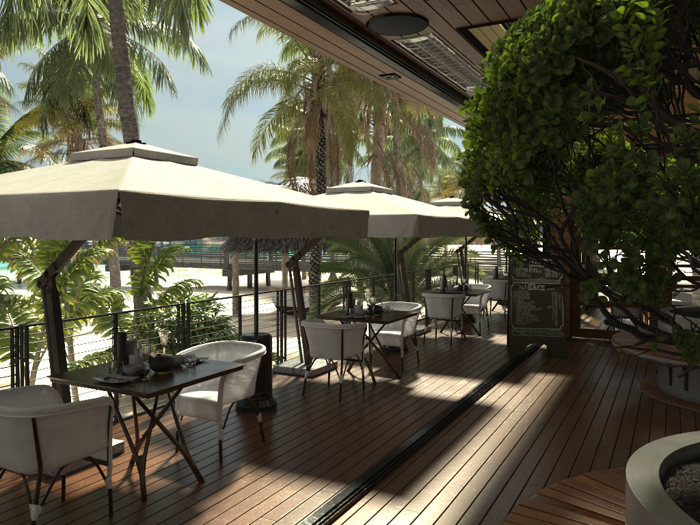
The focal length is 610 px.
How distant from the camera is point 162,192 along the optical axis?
279cm

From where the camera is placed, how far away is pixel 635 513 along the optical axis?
6.37 feet

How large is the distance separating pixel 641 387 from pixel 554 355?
5.62 feet

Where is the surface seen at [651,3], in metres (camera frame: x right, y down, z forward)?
(0.54, -0.44, 1.09)

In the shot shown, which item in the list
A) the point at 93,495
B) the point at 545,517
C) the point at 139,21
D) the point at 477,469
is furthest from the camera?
the point at 139,21

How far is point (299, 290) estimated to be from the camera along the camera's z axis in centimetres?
752

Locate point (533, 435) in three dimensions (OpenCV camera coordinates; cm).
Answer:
(154, 155, 510)

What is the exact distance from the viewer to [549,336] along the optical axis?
27.4 feet

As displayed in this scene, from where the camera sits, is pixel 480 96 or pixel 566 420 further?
pixel 566 420

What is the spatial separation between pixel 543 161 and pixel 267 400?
4169mm

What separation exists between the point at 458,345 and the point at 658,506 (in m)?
7.43

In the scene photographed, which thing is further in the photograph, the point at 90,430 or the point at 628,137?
the point at 90,430

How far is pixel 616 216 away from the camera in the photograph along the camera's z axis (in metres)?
1.17

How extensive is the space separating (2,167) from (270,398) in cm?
3092

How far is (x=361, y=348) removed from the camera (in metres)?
6.52

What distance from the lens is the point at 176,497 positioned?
389 cm

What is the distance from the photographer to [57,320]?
456cm

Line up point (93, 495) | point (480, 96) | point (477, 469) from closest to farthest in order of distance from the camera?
point (480, 96) → point (93, 495) → point (477, 469)

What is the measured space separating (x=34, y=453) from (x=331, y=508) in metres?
1.69

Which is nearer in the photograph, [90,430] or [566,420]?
[90,430]

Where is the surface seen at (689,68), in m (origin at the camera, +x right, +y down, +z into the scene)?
(2.63, -1.41, 4.70)

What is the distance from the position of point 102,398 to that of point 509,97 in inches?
116

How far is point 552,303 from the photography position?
27.7ft
